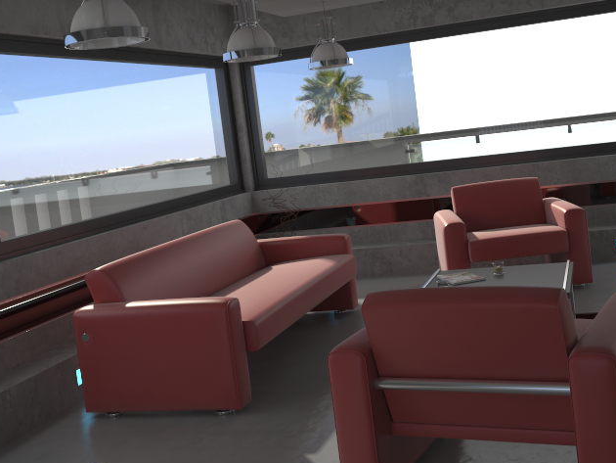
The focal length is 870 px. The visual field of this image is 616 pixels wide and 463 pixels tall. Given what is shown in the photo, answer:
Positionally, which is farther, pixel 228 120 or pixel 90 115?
pixel 228 120

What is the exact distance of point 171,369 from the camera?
5.08 meters

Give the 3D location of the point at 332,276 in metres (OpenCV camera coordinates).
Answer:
(0.19, 0.34, 6.53)

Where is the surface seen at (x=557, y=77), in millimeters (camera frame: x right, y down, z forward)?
(2500, -1535, 8550)

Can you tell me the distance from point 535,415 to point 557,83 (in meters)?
5.86

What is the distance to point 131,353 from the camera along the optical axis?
515 cm

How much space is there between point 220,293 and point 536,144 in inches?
160

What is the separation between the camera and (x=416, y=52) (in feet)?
29.4

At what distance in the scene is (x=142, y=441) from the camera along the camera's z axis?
4798mm

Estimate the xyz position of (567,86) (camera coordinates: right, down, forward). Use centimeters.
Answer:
(259, -144, 854)

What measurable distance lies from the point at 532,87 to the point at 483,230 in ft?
6.17

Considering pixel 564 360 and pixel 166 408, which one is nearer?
pixel 564 360

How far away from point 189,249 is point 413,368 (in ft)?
10.2

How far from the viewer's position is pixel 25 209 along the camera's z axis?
6.10 m

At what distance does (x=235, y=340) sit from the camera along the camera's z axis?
4.97 m

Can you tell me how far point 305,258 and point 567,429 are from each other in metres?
4.08

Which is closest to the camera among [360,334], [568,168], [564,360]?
[564,360]

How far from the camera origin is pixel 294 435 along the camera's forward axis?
4.59m

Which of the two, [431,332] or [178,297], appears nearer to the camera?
[431,332]

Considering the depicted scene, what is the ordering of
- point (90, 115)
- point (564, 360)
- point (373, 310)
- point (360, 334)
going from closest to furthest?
point (564, 360) < point (373, 310) < point (360, 334) < point (90, 115)

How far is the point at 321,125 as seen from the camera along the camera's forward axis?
941 centimetres

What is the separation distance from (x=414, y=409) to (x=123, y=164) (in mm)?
4445

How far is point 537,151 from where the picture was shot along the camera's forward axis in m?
8.68
